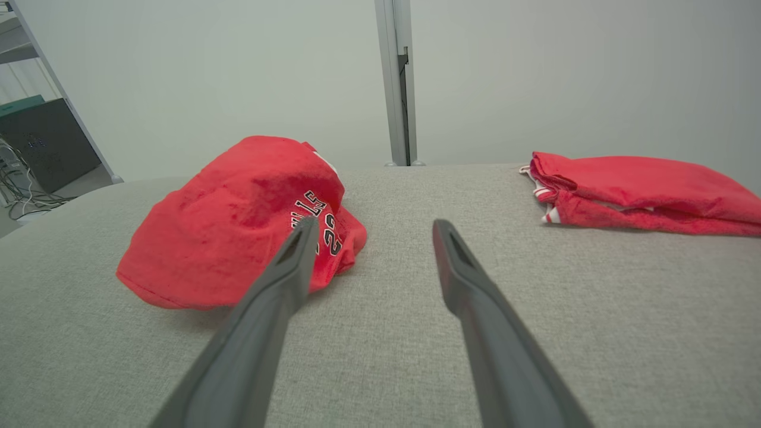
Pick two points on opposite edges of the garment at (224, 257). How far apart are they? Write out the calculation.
Real span ~ 15.7 cm
Edge pixels: (160, 306), (336, 173)
Span in the image = sqrt((336 - 160)**2 + (306 - 173)**2) = 221 px
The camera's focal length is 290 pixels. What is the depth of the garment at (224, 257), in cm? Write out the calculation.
Depth = focal length * real span / span in the image = 290 * 15.7 / 221 = 20.6 cm
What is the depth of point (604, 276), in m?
0.213
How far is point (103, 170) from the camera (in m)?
1.753
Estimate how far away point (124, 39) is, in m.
0.690
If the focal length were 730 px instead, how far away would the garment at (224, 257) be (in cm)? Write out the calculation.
Depth = focal length * real span / span in the image = 730 * 15.7 / 221 = 51.9 cm
